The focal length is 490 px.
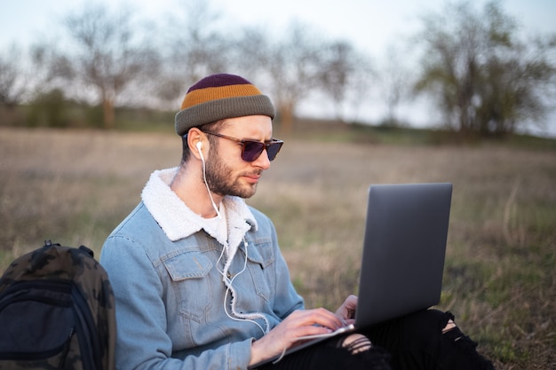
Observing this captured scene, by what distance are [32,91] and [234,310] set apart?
23242 mm

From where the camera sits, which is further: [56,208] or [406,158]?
[406,158]

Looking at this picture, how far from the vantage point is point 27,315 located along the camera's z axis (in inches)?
65.4

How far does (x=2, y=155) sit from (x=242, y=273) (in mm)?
7942

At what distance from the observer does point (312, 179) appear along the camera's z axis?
12.7m

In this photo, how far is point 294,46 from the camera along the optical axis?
141 feet

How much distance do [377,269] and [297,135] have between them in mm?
36894

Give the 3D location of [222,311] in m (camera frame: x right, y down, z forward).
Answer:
(-0.24, 0.55, 2.11)

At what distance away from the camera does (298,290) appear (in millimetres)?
4703

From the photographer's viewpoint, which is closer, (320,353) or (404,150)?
(320,353)

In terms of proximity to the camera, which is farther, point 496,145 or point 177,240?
point 496,145

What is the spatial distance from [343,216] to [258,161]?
578 cm

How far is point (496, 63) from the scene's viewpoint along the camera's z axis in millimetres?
25734

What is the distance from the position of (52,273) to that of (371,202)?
3.79 ft

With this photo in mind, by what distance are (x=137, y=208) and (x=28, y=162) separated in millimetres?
8741

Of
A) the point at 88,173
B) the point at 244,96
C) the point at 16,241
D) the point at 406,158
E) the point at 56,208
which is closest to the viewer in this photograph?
the point at 244,96

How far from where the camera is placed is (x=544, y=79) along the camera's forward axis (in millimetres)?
22516

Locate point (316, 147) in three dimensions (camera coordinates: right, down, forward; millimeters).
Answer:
(1922, -1856, 24219)

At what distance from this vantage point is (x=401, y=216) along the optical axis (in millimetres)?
1760

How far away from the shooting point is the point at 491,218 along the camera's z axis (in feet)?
23.6

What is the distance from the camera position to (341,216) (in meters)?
7.95

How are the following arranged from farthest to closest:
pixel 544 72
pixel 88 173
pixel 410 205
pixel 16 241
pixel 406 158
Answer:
pixel 544 72 → pixel 406 158 → pixel 88 173 → pixel 16 241 → pixel 410 205

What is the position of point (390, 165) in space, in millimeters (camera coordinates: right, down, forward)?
(3406, -592, 14758)
